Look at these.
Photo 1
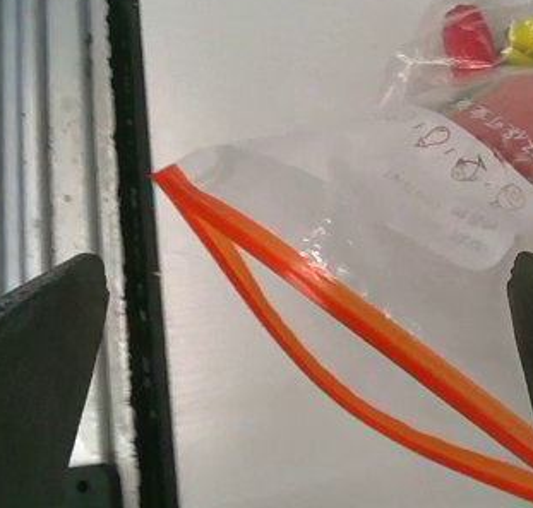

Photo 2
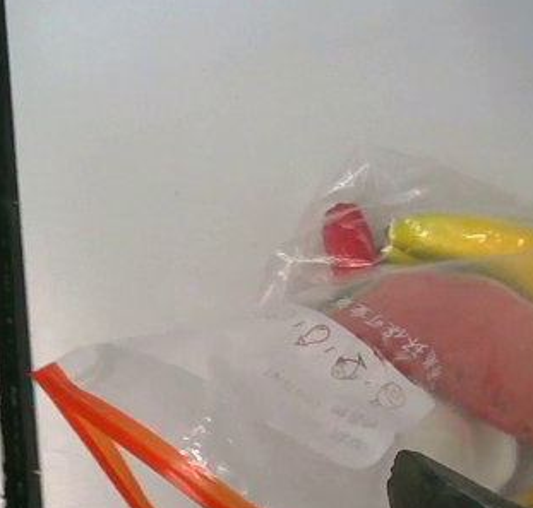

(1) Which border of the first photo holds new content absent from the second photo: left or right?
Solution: Left
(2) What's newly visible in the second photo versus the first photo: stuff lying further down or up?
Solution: Up
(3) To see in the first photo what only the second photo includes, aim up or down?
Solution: Up
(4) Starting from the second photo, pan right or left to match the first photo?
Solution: Left
